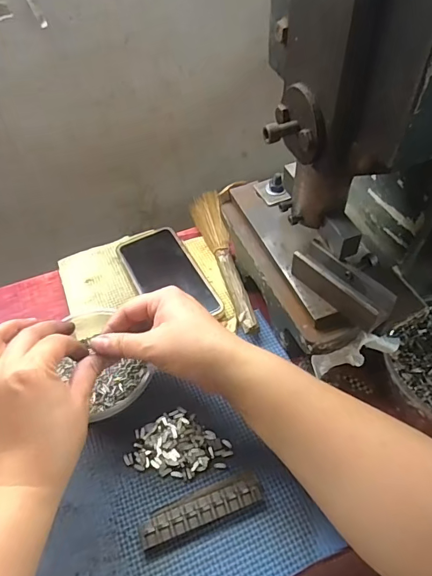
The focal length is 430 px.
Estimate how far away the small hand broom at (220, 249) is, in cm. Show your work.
Endpoints: (232, 184), (248, 334)
Real size ≈ 18.0 cm
Size in the image = √((248 - 232)² + (334 - 184)²) = 151 px
Distance = focal length · real size / size in the image = 430 · 18.0 / 151 = 51.3 cm
